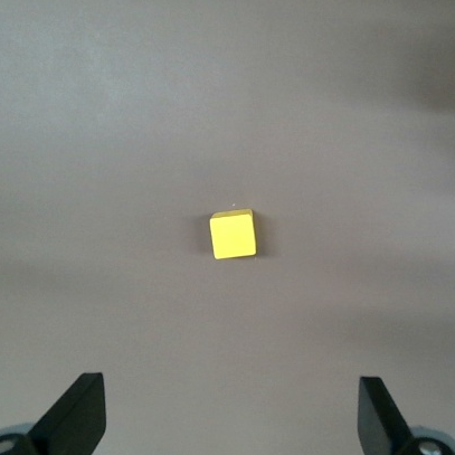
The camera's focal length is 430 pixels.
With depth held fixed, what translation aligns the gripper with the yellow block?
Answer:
Left: 1.0 in; up: 0.9 in
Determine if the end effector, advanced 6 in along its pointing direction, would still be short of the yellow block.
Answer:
Yes
